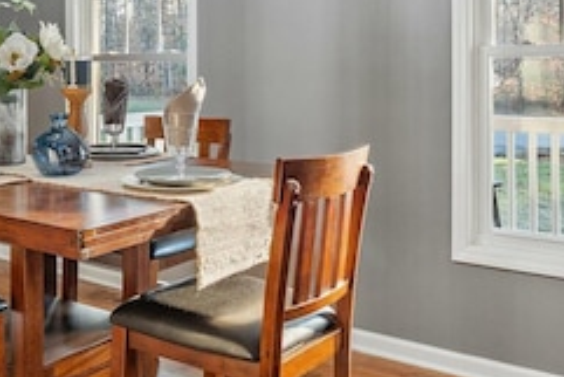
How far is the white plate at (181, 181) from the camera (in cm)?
208.8
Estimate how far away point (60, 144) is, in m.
2.330
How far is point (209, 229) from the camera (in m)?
1.951
